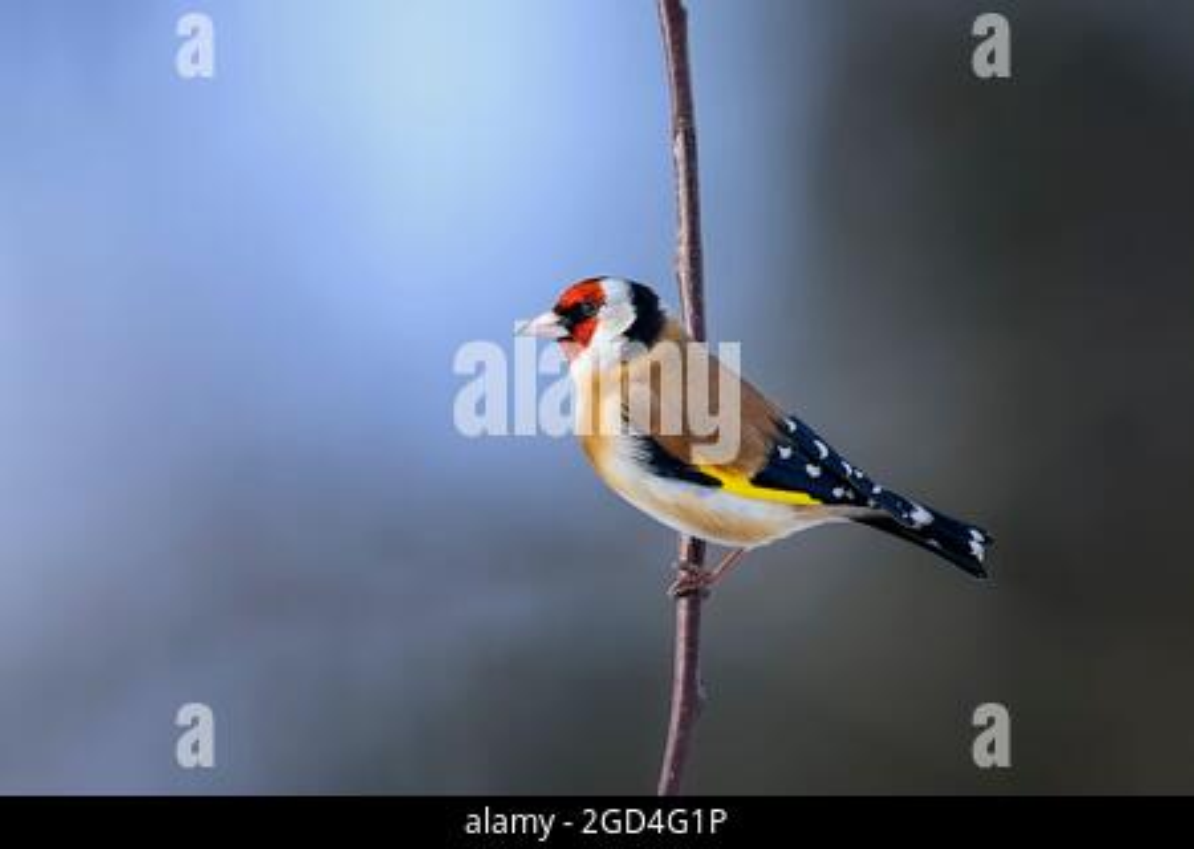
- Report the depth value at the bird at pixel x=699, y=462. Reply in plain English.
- The bird at pixel x=699, y=462 appears at a camera distance of 537 mm.
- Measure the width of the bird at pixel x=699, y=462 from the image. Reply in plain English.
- To grasp the bird at pixel x=699, y=462, the gripper must open about 53 mm.
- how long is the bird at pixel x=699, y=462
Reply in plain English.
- Judging from the image, the bird at pixel x=699, y=462 is about 127 mm long.
